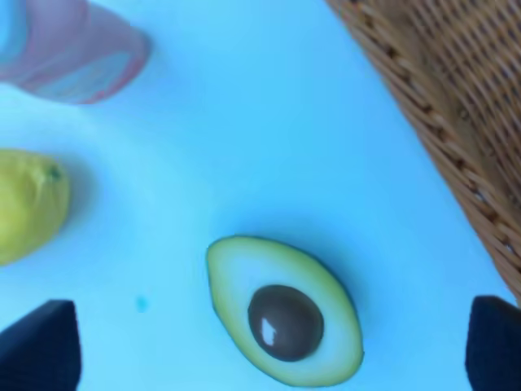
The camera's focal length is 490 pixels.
**Question:** how much up/down does the arm need to go, in the gripper's frame, to face the tan basket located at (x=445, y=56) straight on
(Unit: centimetres) A rough figure will do.
**Answer:** 5 cm up.

**Question:** The gripper needs to line up with the tan basket; what side-to-side move does that take? (Unit: centimetres) A rough figure will do.
**Answer:** 9 cm to the right.

**Question:** Distance, please: fingertips to the halved avocado. (Unit: centimetres) A rough figure will do.
**Answer:** Roughly 12 cm.

**Question:** How far are you from the yellow lemon? Measure from the fingertips. (Unit: centimetres) A rough figure will do.
**Answer:** Roughly 16 cm.

**Question:** remaining end effector advance to the tan basket? (Unit: centimetres) A rough figure will do.
**Answer:** Roughly 15 cm.

